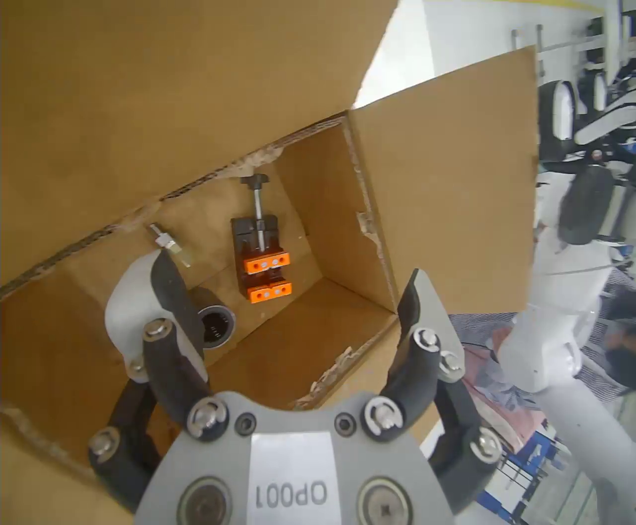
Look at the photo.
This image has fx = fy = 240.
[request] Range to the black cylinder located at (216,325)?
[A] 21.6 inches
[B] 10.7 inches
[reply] B
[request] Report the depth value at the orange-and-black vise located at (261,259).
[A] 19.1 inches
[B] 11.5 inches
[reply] B
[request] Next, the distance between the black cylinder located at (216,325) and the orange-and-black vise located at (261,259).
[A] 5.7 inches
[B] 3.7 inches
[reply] B
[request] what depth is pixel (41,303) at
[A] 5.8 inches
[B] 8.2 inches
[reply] B
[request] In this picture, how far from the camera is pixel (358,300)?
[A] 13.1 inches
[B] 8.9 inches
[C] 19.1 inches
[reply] A
